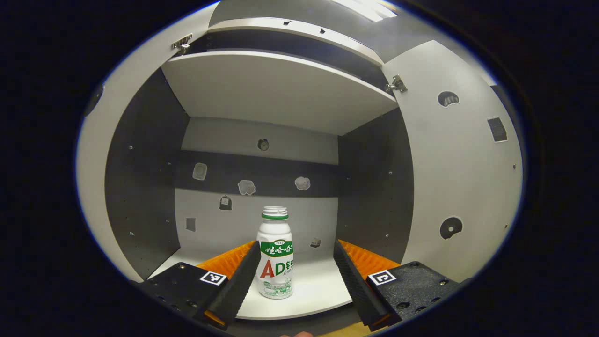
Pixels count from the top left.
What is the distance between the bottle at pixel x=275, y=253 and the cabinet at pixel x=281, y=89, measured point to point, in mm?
The distance of the bottle at pixel x=275, y=253 from the cabinet at pixel x=281, y=89 is about 307 mm.
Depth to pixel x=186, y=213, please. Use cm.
The camera sees pixel x=186, y=213 at a depth of 29.1 cm.
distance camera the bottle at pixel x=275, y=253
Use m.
The z-distance from the camera to the bottle at pixel x=275, y=253 is 0.165 m.
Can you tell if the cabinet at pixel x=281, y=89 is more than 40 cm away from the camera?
no
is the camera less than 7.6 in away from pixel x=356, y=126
no
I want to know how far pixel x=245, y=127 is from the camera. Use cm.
Relative to the camera, pixel x=245, y=127 sits at a depth of 37.1 cm.
